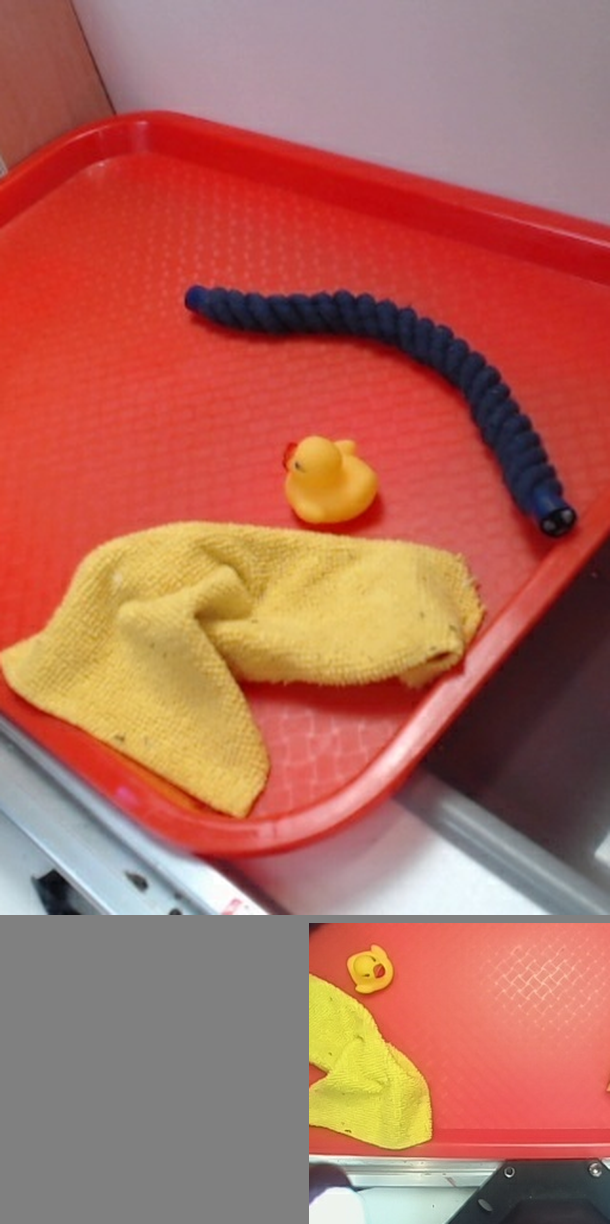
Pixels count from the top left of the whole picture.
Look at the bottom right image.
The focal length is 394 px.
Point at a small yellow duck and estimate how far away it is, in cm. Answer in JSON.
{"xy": [372, 970], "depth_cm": 29.8}
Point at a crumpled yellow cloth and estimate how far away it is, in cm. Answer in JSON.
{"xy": [347, 1065], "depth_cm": 27.1}
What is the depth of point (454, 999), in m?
0.31
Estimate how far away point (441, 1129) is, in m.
0.29
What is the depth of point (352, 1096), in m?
0.28
